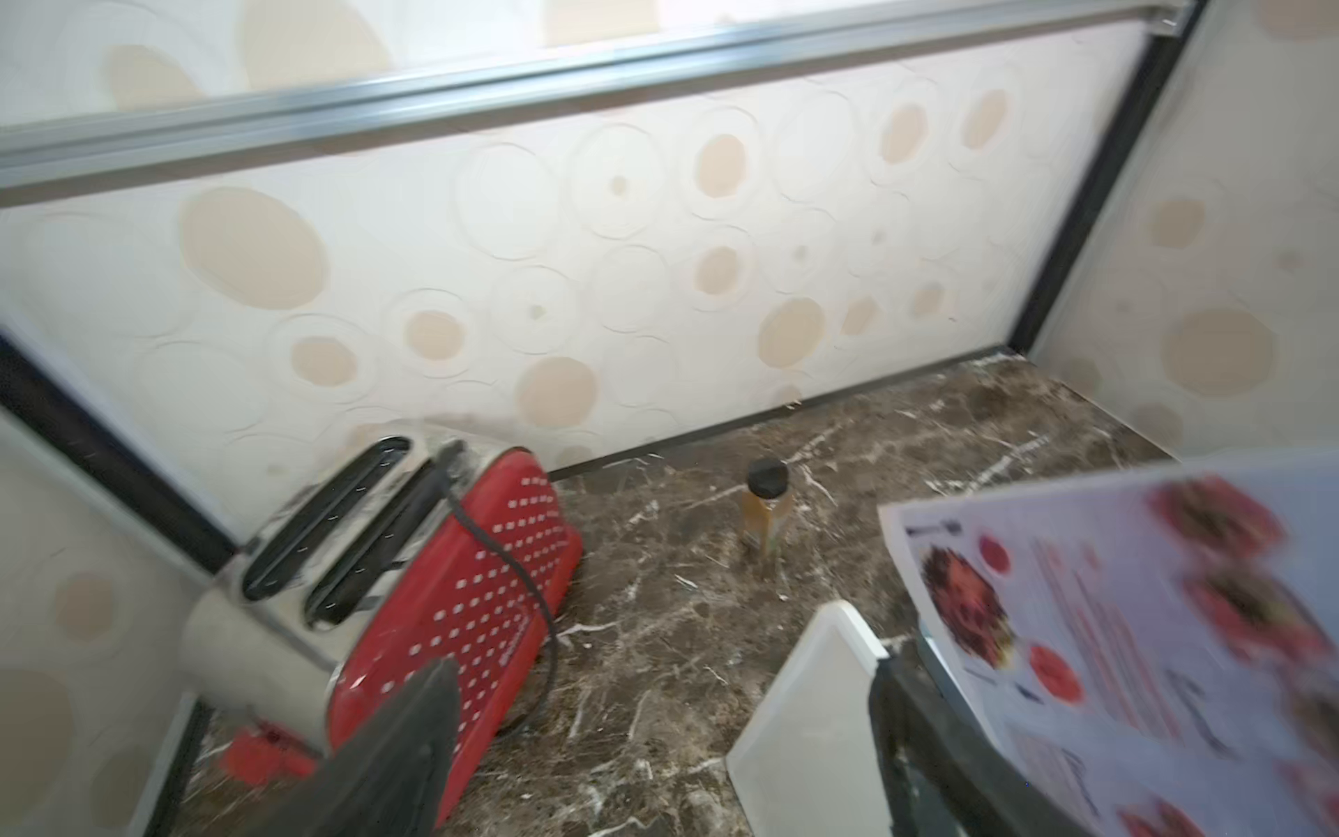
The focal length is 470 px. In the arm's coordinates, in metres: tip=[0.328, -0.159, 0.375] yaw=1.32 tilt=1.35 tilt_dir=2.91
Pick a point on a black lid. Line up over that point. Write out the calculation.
Black lid: pixel (768, 478)
Spot straight below the gripper: below the image
Error right in the image ~ 0.088 m
Error up in the image ~ 0.283 m
Image right, in the arm's axes = (cos(yaw), sin(yaw)) = (cos(1.32), sin(1.32)) = (0.248, 0.969)
Image up, in the arm's axes = (-sin(yaw), cos(yaw)) = (-0.969, 0.248)
Move = error right * image right + error up * image up = 0.088 * (0.248, 0.969) + 0.283 * (-0.969, 0.248) = (-0.252, 0.155) m
Goal = tip + move = (0.328, -0.159) + (-0.252, 0.155) = (0.076, -0.004) m
Distance to move = sqrt((-0.252)**2 + 0.155**2) = 0.296 m
Lined up before moving (within 0.02 m)? 0.296 >= 0.02, so no
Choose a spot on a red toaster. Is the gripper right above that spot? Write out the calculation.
Red toaster: pixel (464, 602)
Spot straight below the gripper: below the image
Error right in the image ~ -0.165 m
Error up in the image ~ 0.147 m
Image right, in the arm's axes = (cos(yaw), sin(yaw)) = (cos(1.32), sin(1.32)) = (0.248, 0.969)
Image up, in the arm's axes = (-sin(yaw), cos(yaw)) = (-0.969, 0.248)
Move = error right * image right + error up * image up = -0.165 * (0.248, 0.969) + 0.147 * (-0.969, 0.248) = (-0.183, -0.123) m
Goal = tip + move = (0.328, -0.159) + (-0.183, -0.123) = (0.145, -0.282) m
Distance to move = sqrt((-0.183)**2 + (-0.123)**2) = 0.220 m
Lined up (within 0.02 m)? 0.220 >= 0.02, so no
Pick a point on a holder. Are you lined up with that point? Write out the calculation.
Holder: pixel (811, 724)
Spot straight below the gripper: below the image
Error right in the image ~ 0.076 m
Error up in the image ~ 0.067 m
Image right, in the arm's axes = (cos(yaw), sin(yaw)) = (cos(1.32), sin(1.32)) = (0.248, 0.969)
Image up, in the arm's axes = (-sin(yaw), cos(yaw)) = (-0.969, 0.248)
Move = error right * image right + error up * image up = 0.076 * (0.248, 0.969) + 0.067 * (-0.969, 0.248) = (-0.046, 0.090) m
Goal = tip + move = (0.328, -0.159) + (-0.046, 0.090) = (0.282, -0.069) m
Distance to move = sqrt((-0.046)**2 + 0.090**2) = 0.101 m
Lined up (within 0.02 m)? 0.101 >= 0.02, so no
